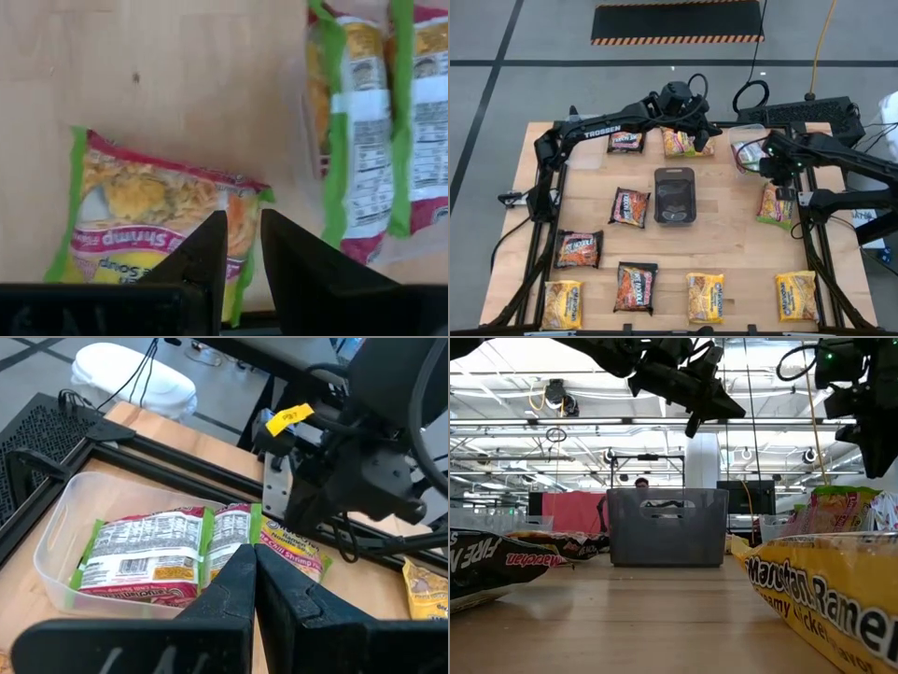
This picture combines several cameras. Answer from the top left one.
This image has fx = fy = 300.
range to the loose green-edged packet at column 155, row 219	19.8 cm
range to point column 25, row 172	21.8 cm
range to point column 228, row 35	21.5 cm
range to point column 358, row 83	11.7 cm
